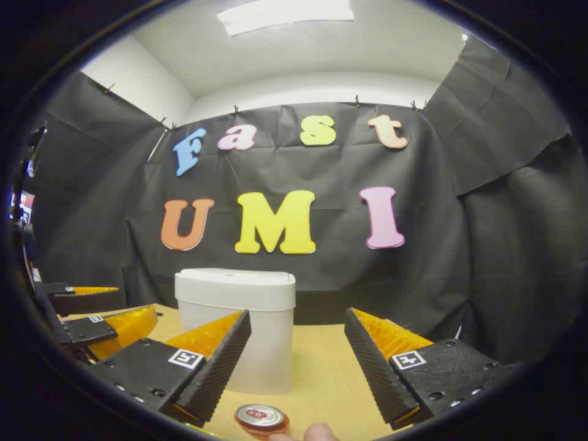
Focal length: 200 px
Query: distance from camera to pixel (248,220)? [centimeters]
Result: 86 cm
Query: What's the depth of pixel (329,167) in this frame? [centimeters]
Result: 90 cm
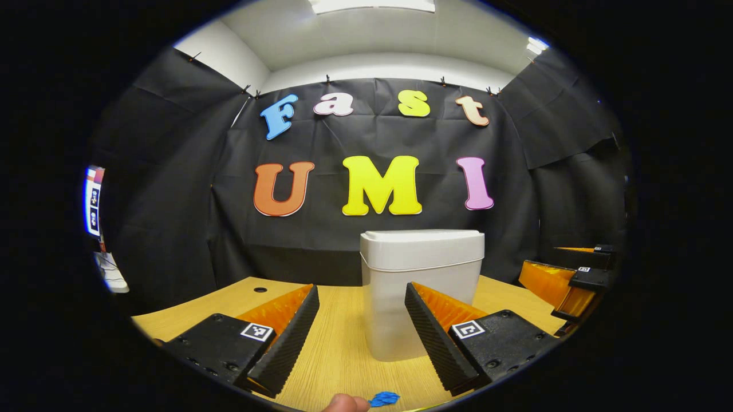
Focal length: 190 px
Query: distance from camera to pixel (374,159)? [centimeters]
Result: 79 cm
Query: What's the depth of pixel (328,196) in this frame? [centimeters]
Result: 75 cm
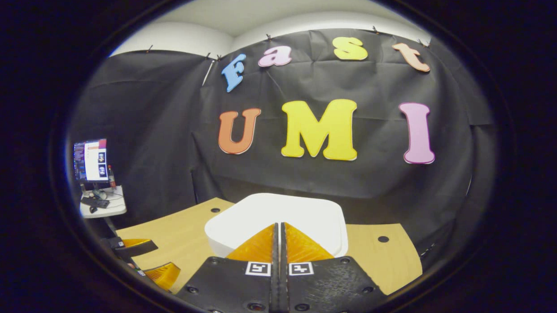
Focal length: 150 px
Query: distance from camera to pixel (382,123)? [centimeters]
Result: 47 cm
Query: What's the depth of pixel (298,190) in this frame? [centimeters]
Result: 64 cm
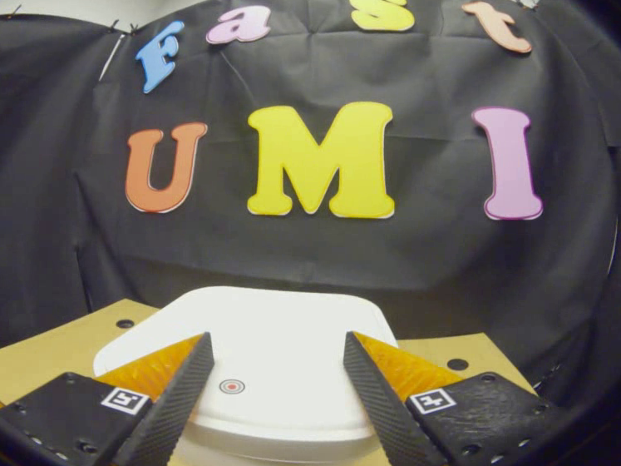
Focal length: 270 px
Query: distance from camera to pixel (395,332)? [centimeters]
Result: 62 cm
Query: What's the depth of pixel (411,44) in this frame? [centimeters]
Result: 50 cm
